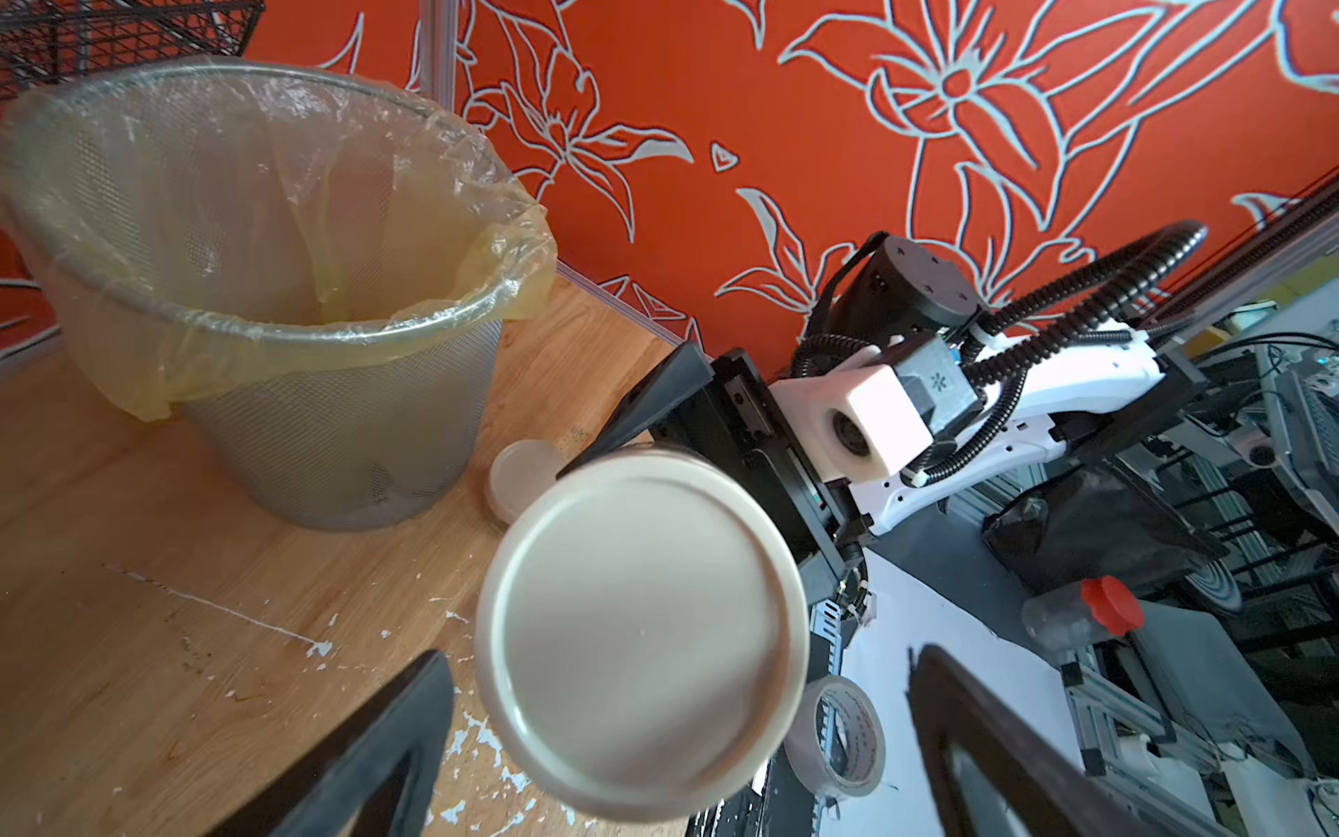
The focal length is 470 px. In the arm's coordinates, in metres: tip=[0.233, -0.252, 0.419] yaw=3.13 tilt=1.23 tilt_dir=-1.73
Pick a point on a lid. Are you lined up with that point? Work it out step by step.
Lid: at (644, 632)
Spot straight below the gripper: (645, 695)
Error right in the picture ≈ -0.003 m
Error up in the picture ≈ 0.010 m
Picture right, in the arm's axes = (cos(yaw), sin(yaw)) = (cos(3.13), sin(3.13)) = (-1.000, 0.012)
Picture up, in the arm's axes = (-sin(yaw), cos(yaw)) = (-0.012, -1.000)
Move = error right * picture right + error up * picture up = -0.003 * (-1.000, 0.012) + 0.010 * (-0.012, -1.000) = (0.003, -0.010) m
Goal = tip + move = (0.233, -0.252) + (0.003, -0.010) = (0.236, -0.262) m
Distance to move = sqrt(0.003^2 + (-0.010)^2) = 0.010 m
Lined up (within 0.02 m)? 0.010 < 0.02, so yes
